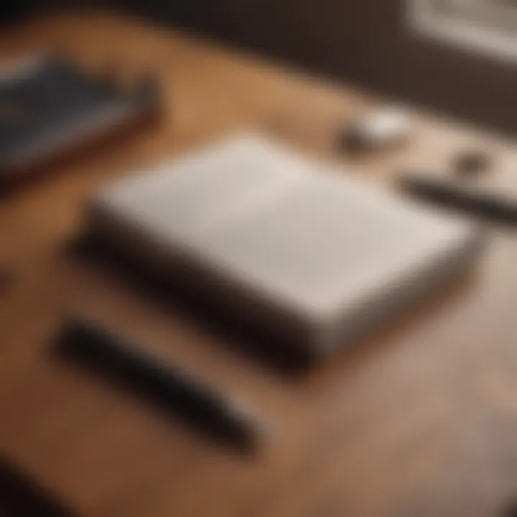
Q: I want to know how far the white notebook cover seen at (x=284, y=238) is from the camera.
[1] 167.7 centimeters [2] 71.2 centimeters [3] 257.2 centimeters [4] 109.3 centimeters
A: [4] 109.3 centimeters
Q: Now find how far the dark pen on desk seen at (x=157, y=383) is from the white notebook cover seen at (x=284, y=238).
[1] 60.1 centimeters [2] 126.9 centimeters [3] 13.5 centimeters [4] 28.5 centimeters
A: [3] 13.5 centimeters
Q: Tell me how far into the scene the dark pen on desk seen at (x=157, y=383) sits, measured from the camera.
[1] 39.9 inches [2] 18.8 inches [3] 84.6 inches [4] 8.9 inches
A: [1] 39.9 inches
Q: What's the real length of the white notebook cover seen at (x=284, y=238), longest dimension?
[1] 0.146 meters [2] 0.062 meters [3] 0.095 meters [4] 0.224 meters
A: [4] 0.224 meters
